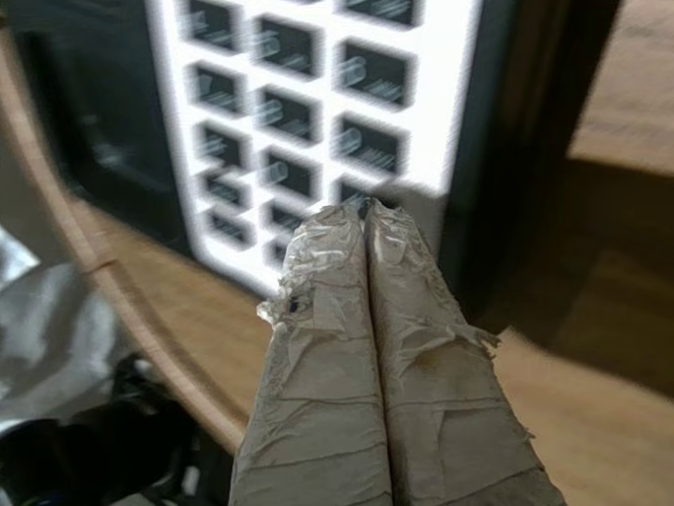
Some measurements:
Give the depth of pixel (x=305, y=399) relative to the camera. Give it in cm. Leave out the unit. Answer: 8.4
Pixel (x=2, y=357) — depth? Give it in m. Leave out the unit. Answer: 0.648
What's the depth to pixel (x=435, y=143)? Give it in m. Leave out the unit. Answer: 0.122
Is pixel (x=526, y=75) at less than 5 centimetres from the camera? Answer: No.
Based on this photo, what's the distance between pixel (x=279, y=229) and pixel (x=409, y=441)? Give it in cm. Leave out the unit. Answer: 8.4
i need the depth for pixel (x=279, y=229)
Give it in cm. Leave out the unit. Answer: 15.4
